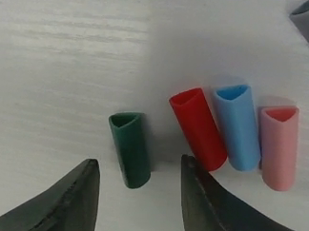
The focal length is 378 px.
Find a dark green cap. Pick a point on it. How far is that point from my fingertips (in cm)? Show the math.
Where the fingertips would meet: pixel (139, 166), depth ≈ 14.9 cm
Dark green cap: pixel (130, 148), depth ≈ 14.9 cm
Forward = object depth - fingertip depth = 14.9 - 14.9 = 0.0 cm
Right of the fingertips ≈ -0.4 cm
Down from the fingertips ≈ -0.7 cm
Straight-line distance = √(forward² + right² + down²) = √(0.0² + (-0.4)² + (-0.7)²) = 0.8 cm
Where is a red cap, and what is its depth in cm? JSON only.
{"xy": [197, 129], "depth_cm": 13.8}
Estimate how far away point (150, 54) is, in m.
0.137
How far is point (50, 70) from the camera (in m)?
0.150
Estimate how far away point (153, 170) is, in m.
0.162
